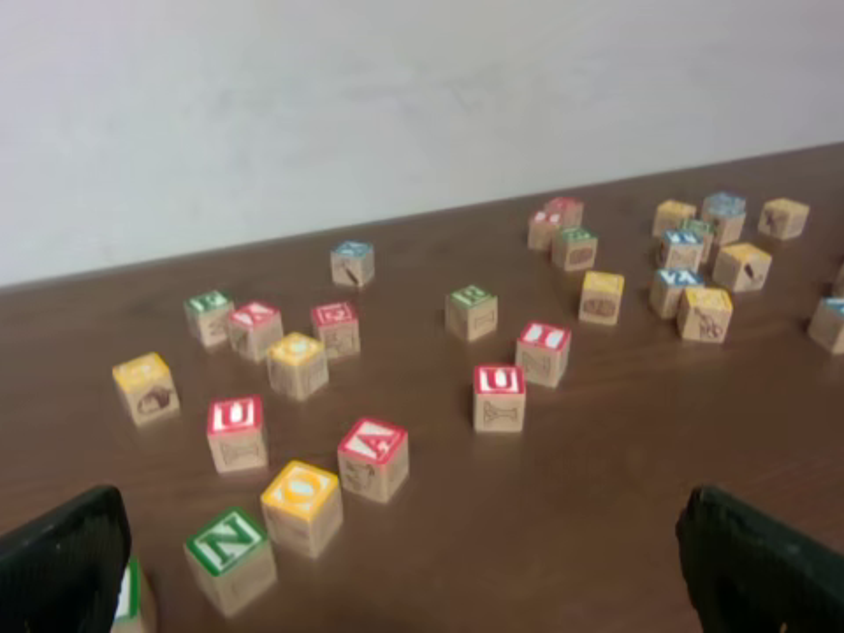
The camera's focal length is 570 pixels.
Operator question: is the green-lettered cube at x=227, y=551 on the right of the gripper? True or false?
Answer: false
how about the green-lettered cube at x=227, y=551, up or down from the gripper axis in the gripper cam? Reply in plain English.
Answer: Down, in its own frame.
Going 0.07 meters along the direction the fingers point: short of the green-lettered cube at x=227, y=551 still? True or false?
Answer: true
